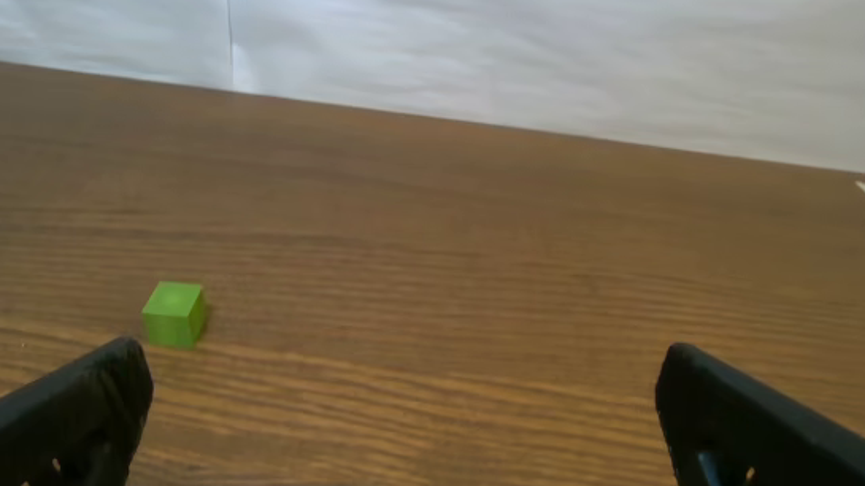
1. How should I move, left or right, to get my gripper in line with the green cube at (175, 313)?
Left
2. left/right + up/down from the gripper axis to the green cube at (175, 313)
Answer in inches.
5.2in to the left and 4.7in down
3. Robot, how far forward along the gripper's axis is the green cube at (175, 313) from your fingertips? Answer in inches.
6.3in
